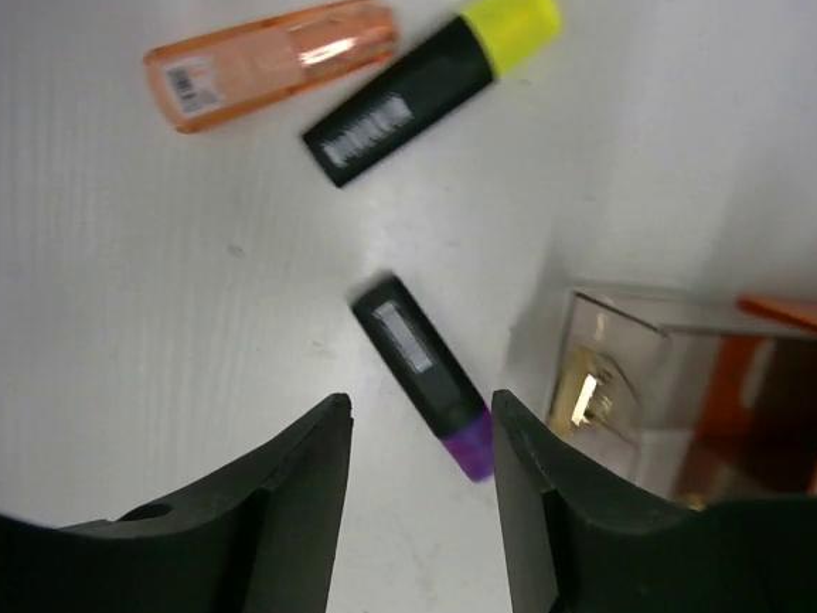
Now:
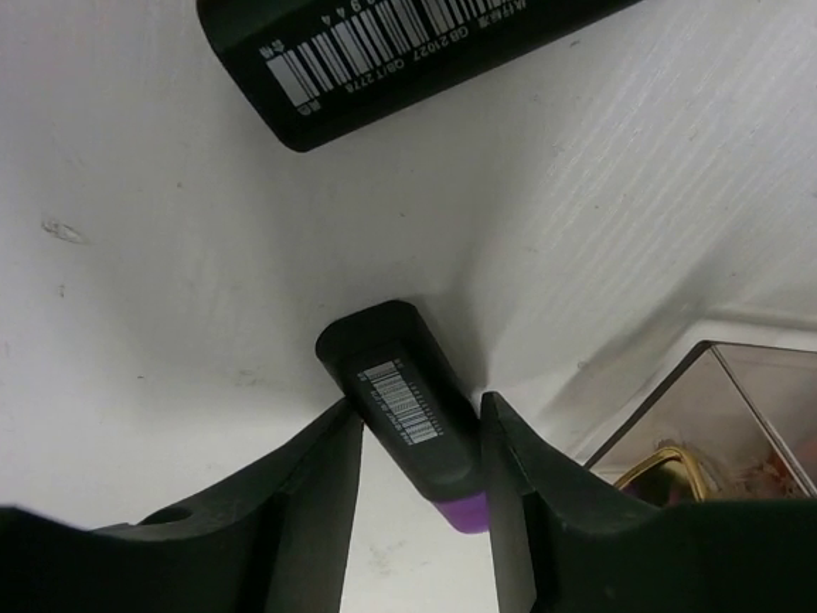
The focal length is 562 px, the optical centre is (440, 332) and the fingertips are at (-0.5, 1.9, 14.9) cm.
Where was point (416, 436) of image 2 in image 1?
[417, 363]
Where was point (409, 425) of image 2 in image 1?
[412, 355]
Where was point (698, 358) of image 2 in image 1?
[579, 303]
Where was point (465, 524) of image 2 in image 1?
[468, 466]
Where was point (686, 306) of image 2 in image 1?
[556, 277]
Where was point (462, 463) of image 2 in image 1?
[453, 393]
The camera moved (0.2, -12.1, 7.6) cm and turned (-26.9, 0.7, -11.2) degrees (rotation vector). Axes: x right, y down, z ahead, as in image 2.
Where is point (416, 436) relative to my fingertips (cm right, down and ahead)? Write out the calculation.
Match in image 1: (417, 363)
Lens distortion: small
With the camera's turn undone = (417, 363) rotated by (26.9, -0.7, 11.2) degrees = (429, 80)
Parallax in y = 80 − 436 = -356 px
Pixels from centre = 80 − 332 = -252 px
Depth = (focal length × move down − pixels from centre × move ahead) ÷ parallax = (562 × (-12.1) − (-252) × 7.6) ÷ (-356) = (-6800.2 − (-1915.2)) ÷ (-356) = -4885 ÷ (-356) = 13.7 cm
Right of the camera = (x − centre x) × depth ÷ focal length = (416 − 440) × 13.7 ÷ 562 = -0.6 cm
Down from the camera = (y − centre y) × depth ÷ focal length = (436 − 332) × 13.7 ÷ 562 = 2.5 cm
From the fingertips = (right, down, depth) − fingertips = (-0.6, 2.5, 13.7) − (-0.5, 1.9, 14.9) = (-0.1, 0.6, -1.2) cm
Between the fingers? yes
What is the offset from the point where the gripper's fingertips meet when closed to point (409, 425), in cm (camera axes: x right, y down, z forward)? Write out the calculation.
Match in image 1: (412, 355)
Lens distortion: small
With the camera's turn undone = (412, 355) rotated by (26.9, -0.7, 11.2) degrees = (425, 69)
Parallax in y = 69 − 425 = -356 px
Pixels from centre = 69 − 332 = -263 px
Depth = (focal length × move down − pixels from centre × move ahead) ÷ parallax = (562 × (-12.1) − (-263) × 7.6) ÷ (-356) = (-6800.2 − (-1998.8)) ÷ (-356) = -4801.4 ÷ (-356) = 13.5 cm
Right of the camera = (x − centre x) × depth ÷ focal length = (409 − 440) × 13.5 ÷ 562 = -0.7 cm
Down from the camera = (y − centre y) × depth ÷ focal length = (425 − 332) × 13.5 ÷ 562 = 2.2 cm
From the fingertips = (right, down, depth) − fingertips = (-0.7, 2.2, 13.5) − (-0.5, 1.9, 14.9) = (-0.2, 0.3, -1.4) cm
Between the fingers? yes
